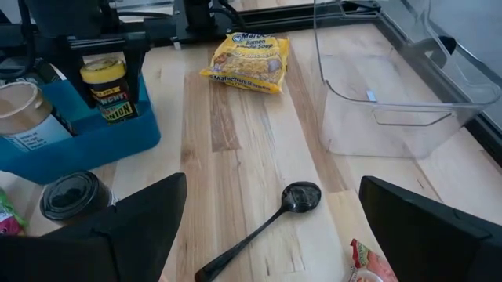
Prompt: Do you know how wide the yellow noodle packet seen at (x=249, y=57) is?
Response: Around 12.7 cm.

Prompt: Measure the black lid seen at (x=70, y=199) to the yellow noodle packet seen at (x=249, y=57), straight line.
Response: Around 31.3 cm.

Prompt: I'm trying to figure out if the black spoon seen at (x=300, y=197) or the black lid seen at (x=70, y=199) is closer to the camera. Which?
Response: The black lid.

